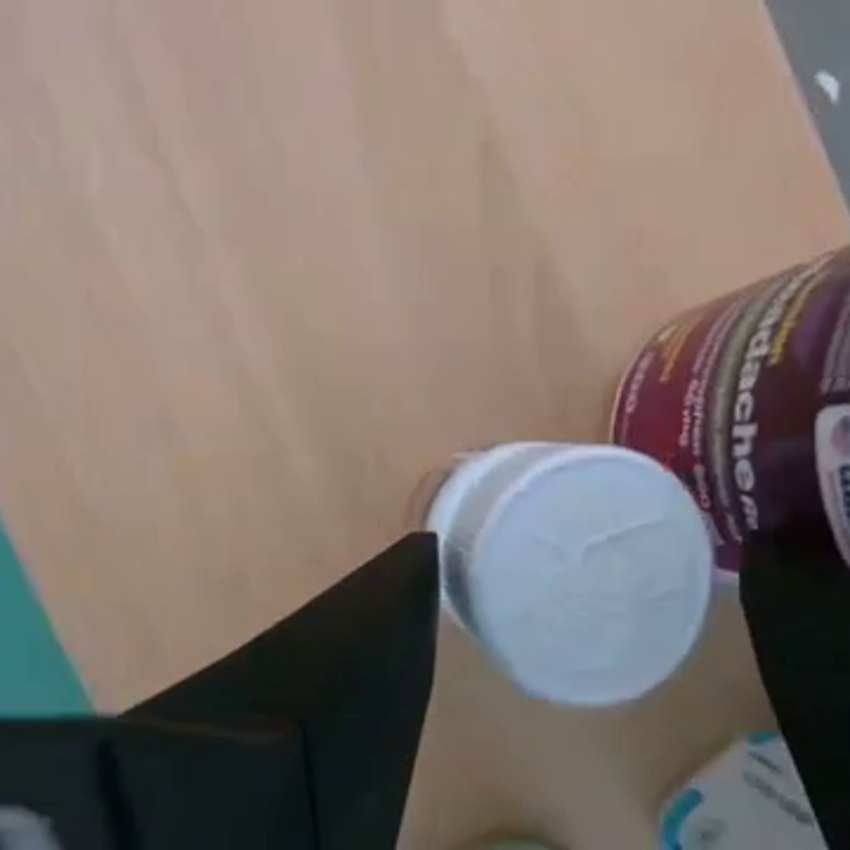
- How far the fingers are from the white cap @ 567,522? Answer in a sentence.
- The Euclidean distance from the gripper fingertips to the white cap @ 567,522 is 0.018 metres.
